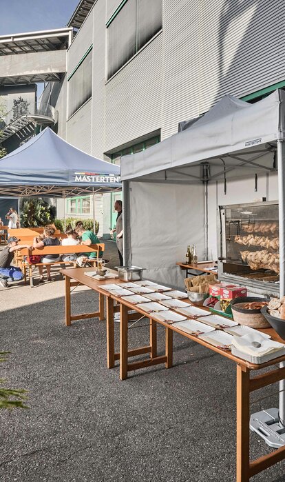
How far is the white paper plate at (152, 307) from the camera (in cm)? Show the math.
Endpoints: (136, 305), (168, 309)
Real size ≈ 26.3 cm
Apparent size = √((168 - 136)² + (309 - 305)²) = 32 px
Focal length ≈ 350 px
Distance from the camera = focal length · real size / apparent size = 350 · 26.3 / 32 = 287.7 cm
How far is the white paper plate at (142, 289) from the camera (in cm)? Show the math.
Endpoints: (127, 287), (153, 292)
Real size ≈ 27.6 cm
Apparent size = √((153 - 127)² + (292 - 287)²) = 26 px
Distance from the camera = focal length · real size / apparent size = 350 · 27.6 / 26 = 371.5 cm
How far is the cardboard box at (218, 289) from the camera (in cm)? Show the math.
Endpoints: (209, 294), (235, 285)
Real size ≈ 23.4 cm
Apparent size = √((235 - 209)² + (294 - 285)²) = 28 px
Distance from the camera = focal length · real size / apparent size = 350 · 23.4 / 28 = 292.5 cm
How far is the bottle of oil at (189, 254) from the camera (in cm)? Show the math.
Endpoints: (188, 245), (189, 264)
Real size ≈ 32.4 cm
Apparent size = √((189 - 188)² + (264 - 245)²) = 19 px
Distance from the camera = focal length · real size / apparent size = 350 · 32.4 / 19 = 596.8 cm
